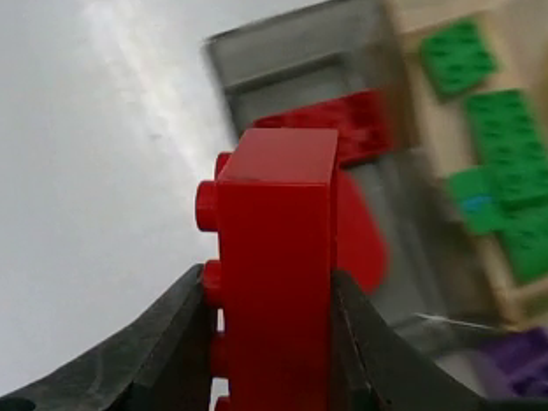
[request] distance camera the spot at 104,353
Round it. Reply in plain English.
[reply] The spot at 104,353 has a depth from the camera of 10 centimetres.
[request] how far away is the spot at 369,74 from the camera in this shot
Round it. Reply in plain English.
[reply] From where the picture was taken, the spot at 369,74 is about 34 centimetres away.
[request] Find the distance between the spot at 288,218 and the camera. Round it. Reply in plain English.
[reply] From the lens, the spot at 288,218 is about 13 centimetres away.
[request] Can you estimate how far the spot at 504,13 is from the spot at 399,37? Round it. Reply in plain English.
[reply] distance from the spot at 399,37 to the spot at 504,13 is roughly 8 centimetres
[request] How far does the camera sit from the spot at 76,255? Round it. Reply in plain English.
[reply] Relative to the camera, the spot at 76,255 sits at a depth of 35 centimetres.
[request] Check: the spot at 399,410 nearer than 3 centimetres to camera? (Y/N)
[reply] N
